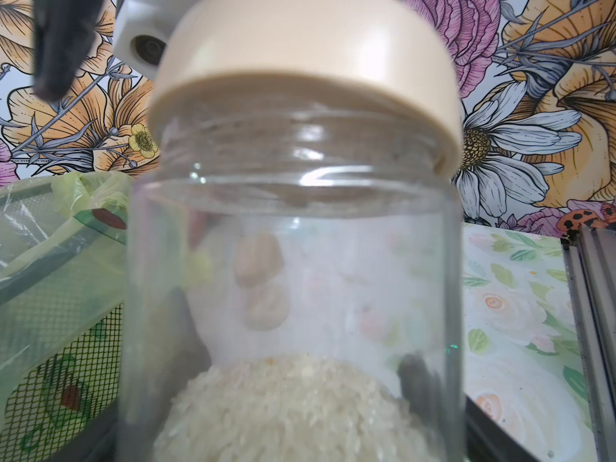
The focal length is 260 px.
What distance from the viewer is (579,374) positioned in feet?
1.030

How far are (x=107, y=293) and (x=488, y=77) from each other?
24.15 inches

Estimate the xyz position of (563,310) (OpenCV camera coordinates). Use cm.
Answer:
(35.0, 10.2, 37.9)

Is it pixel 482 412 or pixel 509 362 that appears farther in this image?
pixel 509 362

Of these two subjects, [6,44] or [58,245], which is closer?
[58,245]

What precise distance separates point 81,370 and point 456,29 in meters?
0.646

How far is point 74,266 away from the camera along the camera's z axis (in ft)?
0.470

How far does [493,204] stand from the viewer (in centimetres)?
57.0

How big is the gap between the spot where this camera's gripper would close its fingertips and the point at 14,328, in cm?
14.1

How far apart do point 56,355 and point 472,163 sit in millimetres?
662

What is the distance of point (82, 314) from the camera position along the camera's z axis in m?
0.150

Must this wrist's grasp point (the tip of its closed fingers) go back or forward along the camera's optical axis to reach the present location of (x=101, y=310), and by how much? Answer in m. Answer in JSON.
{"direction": "forward", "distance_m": 0.065}

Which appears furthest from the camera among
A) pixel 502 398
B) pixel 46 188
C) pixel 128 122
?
pixel 128 122

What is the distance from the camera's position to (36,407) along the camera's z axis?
0.474ft

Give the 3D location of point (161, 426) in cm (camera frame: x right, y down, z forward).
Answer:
(-3.9, 4.9, 6.9)

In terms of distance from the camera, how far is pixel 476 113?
19.81 inches

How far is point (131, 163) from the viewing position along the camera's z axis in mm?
507

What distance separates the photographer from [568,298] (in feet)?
1.291

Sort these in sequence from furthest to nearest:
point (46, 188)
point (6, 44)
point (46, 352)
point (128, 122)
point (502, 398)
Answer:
1. point (128, 122)
2. point (6, 44)
3. point (502, 398)
4. point (46, 188)
5. point (46, 352)

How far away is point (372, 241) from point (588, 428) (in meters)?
0.377

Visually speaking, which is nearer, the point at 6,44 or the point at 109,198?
the point at 109,198

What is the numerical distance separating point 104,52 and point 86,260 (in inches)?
19.44

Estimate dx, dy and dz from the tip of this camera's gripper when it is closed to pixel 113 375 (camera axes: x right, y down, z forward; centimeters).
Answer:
(-14.1, 5.3, 9.2)

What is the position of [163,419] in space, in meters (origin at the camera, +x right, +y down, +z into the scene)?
(-0.033, 0.041, 0.059)

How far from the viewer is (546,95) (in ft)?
1.457

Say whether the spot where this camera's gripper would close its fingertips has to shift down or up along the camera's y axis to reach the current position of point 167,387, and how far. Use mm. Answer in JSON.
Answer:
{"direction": "up", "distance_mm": 16}
